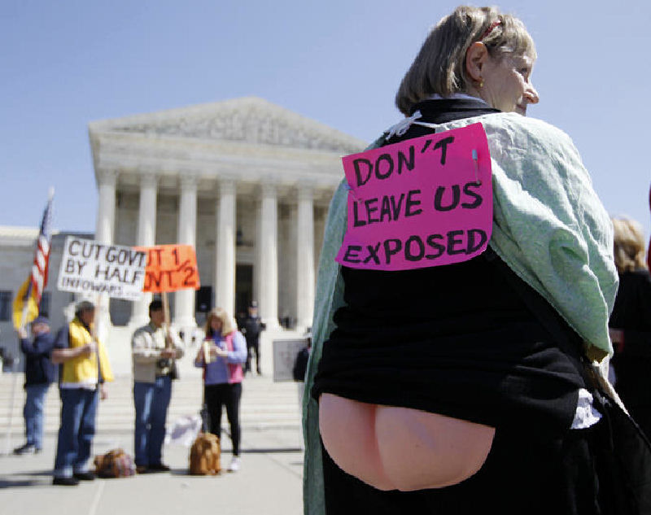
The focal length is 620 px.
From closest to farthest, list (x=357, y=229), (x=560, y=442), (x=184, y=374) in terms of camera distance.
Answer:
(x=560, y=442), (x=357, y=229), (x=184, y=374)

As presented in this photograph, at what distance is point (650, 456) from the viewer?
4.84 ft

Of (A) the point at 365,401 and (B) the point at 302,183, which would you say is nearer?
(A) the point at 365,401

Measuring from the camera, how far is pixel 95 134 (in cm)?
3459

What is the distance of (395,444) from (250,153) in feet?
121

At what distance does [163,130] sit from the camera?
118ft

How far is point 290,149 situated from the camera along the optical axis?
37.7m

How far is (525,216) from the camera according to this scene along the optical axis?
1484mm

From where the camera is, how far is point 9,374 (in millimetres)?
28156

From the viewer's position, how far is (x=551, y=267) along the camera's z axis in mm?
1468

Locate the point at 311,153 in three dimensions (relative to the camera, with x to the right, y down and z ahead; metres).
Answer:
(-0.87, -6.37, 37.94)

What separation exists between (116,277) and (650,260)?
7539mm

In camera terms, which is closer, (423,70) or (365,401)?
(365,401)

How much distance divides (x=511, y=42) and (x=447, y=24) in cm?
19

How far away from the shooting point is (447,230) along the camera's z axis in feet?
5.07

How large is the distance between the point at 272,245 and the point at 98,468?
1163 inches

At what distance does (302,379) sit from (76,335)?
3.63 meters

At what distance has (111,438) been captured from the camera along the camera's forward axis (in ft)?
37.8

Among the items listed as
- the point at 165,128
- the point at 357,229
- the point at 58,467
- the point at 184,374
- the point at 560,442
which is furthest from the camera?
the point at 165,128

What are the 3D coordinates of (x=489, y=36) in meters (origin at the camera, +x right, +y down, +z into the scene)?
(0.48, -0.64, 1.80)

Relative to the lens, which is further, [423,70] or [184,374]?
[184,374]

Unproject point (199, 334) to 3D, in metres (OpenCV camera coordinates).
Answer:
(-6.39, 3.93, 31.53)

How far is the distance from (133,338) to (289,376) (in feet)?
9.47
